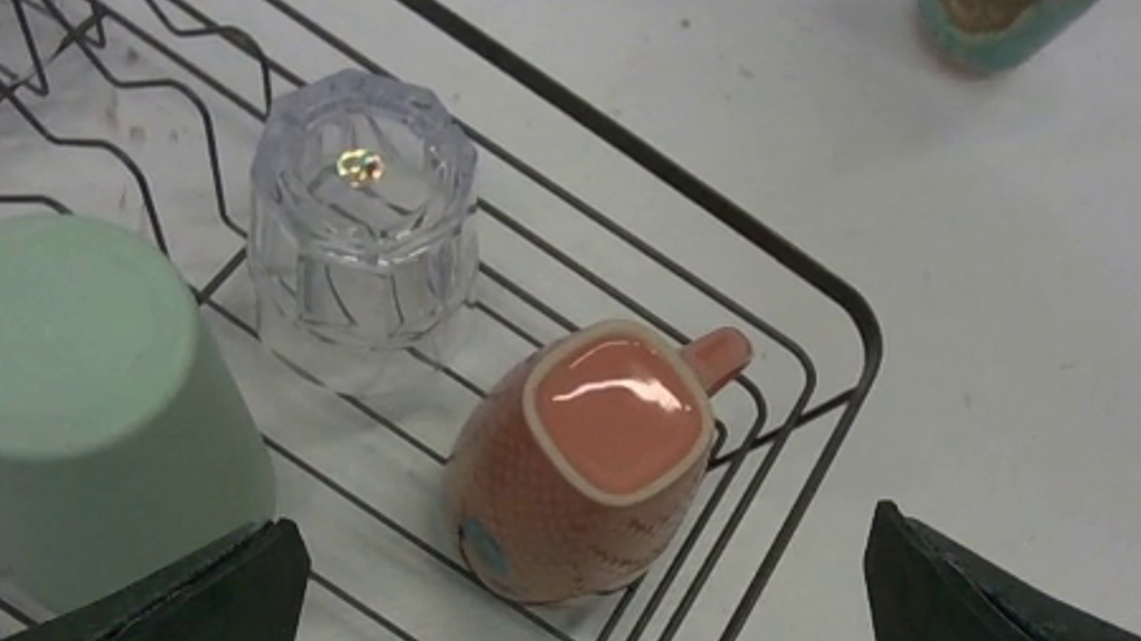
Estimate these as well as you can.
Which direction, right or left, is a sideways-moving arm going if it passes over the salmon-pink mug before the cup?
Left.
Counting pixel columns from the left edge, does the cup come before the middle column?
Yes.
